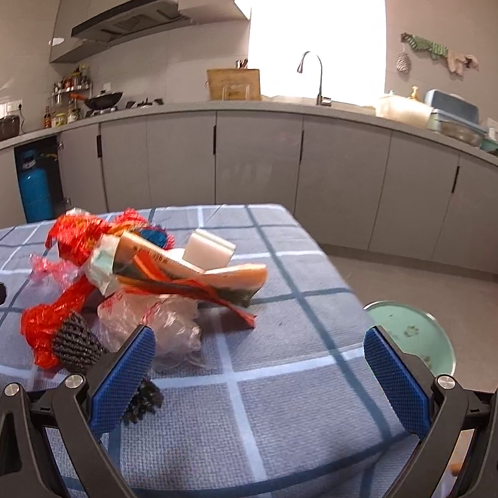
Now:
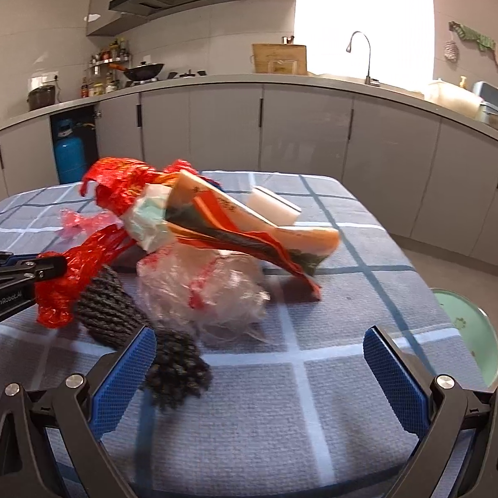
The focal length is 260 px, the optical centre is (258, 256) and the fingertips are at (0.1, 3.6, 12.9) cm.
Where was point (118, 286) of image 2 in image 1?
[83, 327]
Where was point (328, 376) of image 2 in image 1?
[258, 393]
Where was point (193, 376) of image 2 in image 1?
[146, 396]
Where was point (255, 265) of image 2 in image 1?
[190, 304]
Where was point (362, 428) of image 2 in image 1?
[288, 435]
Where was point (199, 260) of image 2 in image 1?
[143, 305]
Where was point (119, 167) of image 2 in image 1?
[76, 224]
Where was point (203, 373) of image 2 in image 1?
[153, 394]
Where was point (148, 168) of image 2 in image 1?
[100, 222]
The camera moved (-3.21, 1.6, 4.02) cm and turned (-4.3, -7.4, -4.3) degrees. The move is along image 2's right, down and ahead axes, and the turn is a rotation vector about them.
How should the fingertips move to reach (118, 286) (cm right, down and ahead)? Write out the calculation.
Same point in image 1: (83, 327)
Lens distortion: too large to triangulate
Estimated depth ≈ 17.6 cm
Right of the camera ≈ -10.7 cm
Down from the camera ≈ 2.3 cm
Offset = (right, down, depth) - fingertips = (-10.7, 2.3, 17.6) - (0.1, 3.6, 12.9) = (-10.8, -1.3, 4.7) cm
Between the fingers? no
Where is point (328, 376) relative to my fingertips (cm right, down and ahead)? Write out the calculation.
Same point in image 1: (258, 393)
Lens distortion: too large to triangulate
Estimated depth ≈ 16.6 cm
Right of the camera ≈ 5.0 cm
Down from the camera ≈ 8.6 cm
Offset = (right, down, depth) - fingertips = (5.0, 8.6, 16.6) - (0.1, 3.6, 12.9) = (4.9, 5.0, 3.7) cm
Between the fingers? no
